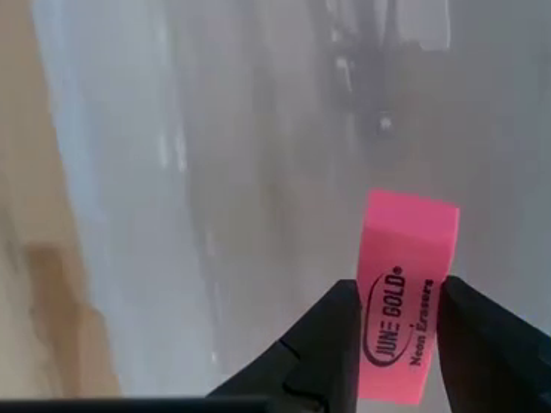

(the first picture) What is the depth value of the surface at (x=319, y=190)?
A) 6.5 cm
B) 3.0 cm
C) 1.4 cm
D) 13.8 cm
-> D) 13.8 cm
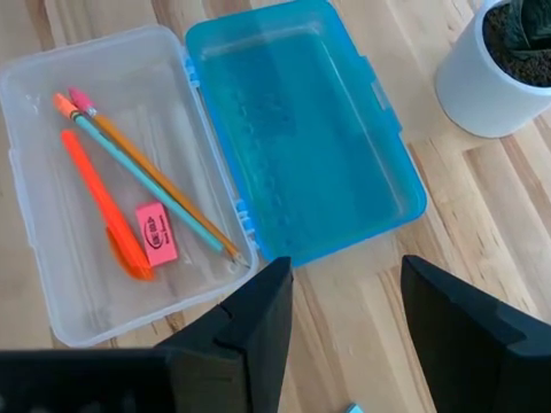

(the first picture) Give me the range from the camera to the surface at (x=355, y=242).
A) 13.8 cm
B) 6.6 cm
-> A) 13.8 cm
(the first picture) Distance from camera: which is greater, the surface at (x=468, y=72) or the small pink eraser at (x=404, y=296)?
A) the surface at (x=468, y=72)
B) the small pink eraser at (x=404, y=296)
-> A) the surface at (x=468, y=72)
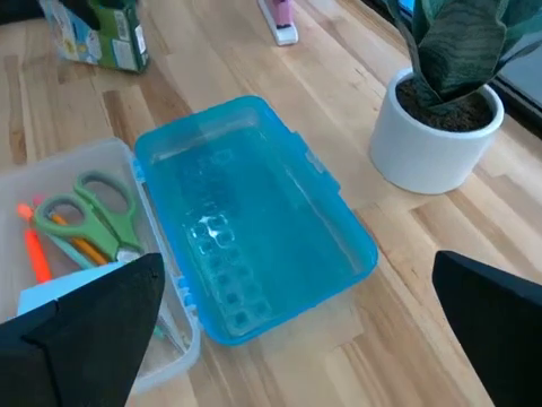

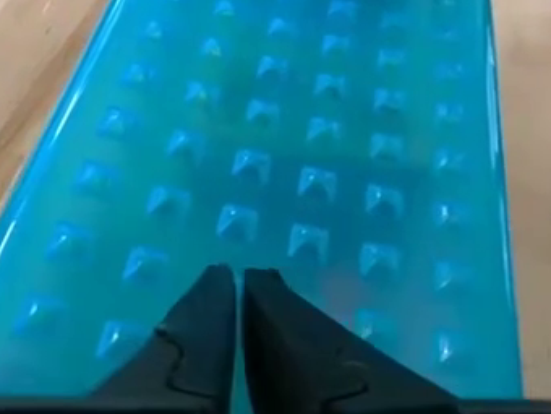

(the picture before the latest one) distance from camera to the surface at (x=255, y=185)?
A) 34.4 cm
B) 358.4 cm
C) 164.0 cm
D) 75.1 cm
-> A) 34.4 cm
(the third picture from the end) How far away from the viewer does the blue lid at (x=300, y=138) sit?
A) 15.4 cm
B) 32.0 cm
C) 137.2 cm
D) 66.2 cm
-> B) 32.0 cm
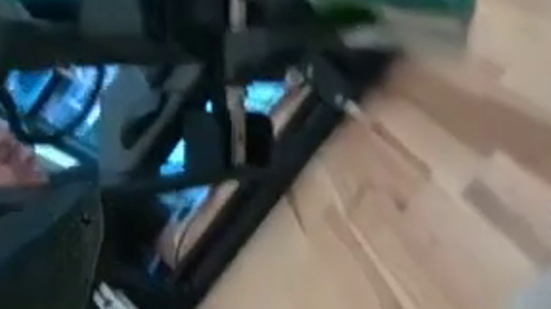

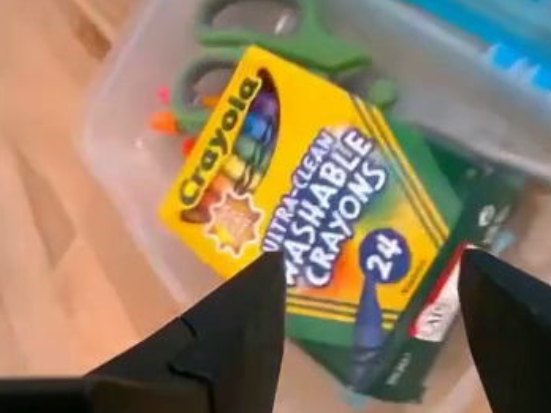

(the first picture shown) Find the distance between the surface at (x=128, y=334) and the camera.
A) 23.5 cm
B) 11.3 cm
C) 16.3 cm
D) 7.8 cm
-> C) 16.3 cm
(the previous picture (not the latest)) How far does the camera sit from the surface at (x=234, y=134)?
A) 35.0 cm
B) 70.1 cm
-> A) 35.0 cm
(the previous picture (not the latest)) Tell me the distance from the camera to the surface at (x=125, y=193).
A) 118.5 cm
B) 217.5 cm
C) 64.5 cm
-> C) 64.5 cm
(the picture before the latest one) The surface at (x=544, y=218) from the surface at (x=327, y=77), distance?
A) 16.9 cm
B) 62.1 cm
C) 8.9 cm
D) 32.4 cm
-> D) 32.4 cm
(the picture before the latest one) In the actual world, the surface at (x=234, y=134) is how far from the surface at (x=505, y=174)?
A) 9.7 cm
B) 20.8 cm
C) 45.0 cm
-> B) 20.8 cm
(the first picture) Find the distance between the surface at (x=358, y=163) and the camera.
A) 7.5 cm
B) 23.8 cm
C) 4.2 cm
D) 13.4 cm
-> D) 13.4 cm
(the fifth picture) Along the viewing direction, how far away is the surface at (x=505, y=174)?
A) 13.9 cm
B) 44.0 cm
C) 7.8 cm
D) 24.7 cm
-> B) 44.0 cm
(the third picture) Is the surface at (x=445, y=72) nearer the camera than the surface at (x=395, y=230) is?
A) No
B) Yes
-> B) Yes
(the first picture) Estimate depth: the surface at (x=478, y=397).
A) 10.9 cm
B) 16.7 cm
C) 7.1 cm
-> C) 7.1 cm
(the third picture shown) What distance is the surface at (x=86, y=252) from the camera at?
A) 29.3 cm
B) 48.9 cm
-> A) 29.3 cm
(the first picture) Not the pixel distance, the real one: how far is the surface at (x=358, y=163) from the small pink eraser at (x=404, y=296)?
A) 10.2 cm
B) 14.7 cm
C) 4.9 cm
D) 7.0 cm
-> C) 4.9 cm
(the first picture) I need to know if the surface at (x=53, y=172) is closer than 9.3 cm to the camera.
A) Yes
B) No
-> B) No
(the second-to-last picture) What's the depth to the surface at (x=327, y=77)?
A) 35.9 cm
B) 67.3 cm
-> B) 67.3 cm
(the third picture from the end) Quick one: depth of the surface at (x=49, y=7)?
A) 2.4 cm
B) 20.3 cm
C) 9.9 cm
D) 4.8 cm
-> B) 20.3 cm
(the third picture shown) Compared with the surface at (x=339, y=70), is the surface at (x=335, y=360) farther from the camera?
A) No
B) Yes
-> A) No
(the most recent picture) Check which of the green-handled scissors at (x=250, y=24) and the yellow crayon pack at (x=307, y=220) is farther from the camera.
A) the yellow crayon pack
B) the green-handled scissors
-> B) the green-handled scissors
